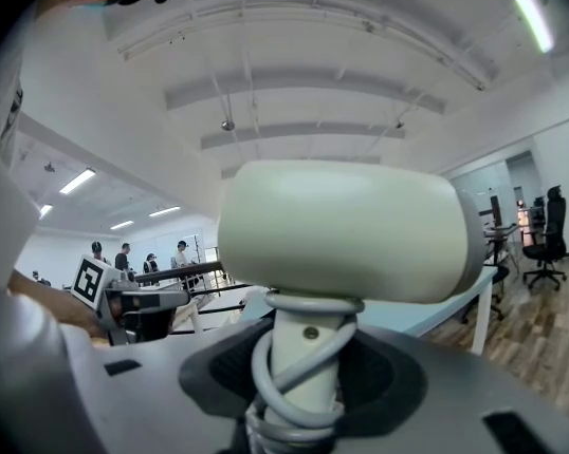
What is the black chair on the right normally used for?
It is normally used for sitting at a desk.
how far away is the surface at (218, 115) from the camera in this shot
2.79m
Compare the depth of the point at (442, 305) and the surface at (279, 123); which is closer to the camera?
the point at (442, 305)
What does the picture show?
A wide-angle view of a large white room with a pale rounded device on a cable-wrapped post up close, a light blue table behind it, and people in the background.
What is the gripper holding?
Nothing that can be clearly seen.
